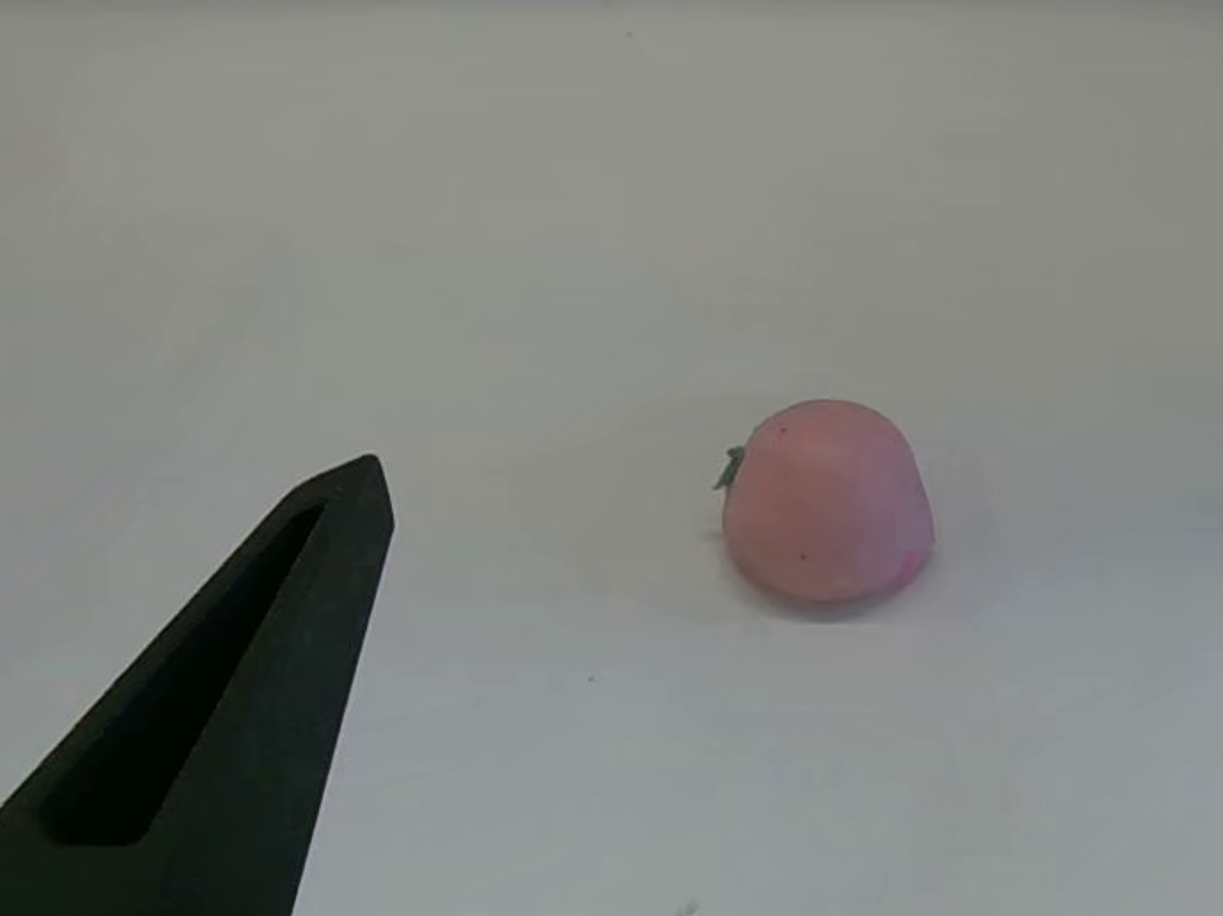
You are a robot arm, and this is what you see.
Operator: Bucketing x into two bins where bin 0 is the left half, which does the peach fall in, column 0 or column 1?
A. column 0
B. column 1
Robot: B. column 1
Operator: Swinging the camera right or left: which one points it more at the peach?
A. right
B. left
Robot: A. right
